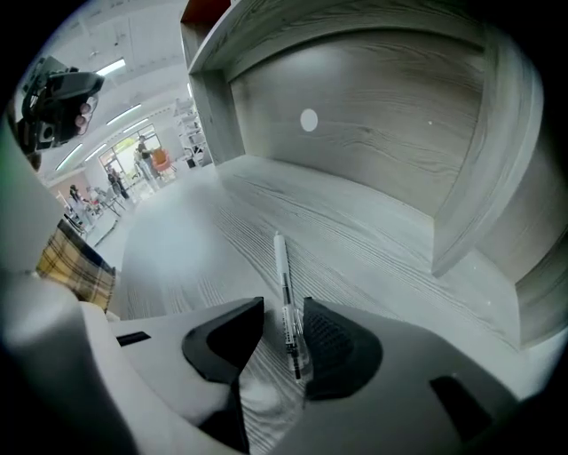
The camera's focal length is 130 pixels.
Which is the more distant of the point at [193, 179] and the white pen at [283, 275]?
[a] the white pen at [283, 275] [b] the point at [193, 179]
[b]
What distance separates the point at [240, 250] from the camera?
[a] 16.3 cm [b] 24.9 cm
[a]
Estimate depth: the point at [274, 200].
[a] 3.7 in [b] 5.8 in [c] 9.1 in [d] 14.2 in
[c]
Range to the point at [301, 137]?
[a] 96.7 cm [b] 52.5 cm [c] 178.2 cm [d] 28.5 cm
[d]
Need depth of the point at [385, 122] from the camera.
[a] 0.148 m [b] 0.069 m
[a]
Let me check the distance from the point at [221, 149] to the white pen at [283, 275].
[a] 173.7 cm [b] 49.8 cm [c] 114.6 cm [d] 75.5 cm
[b]
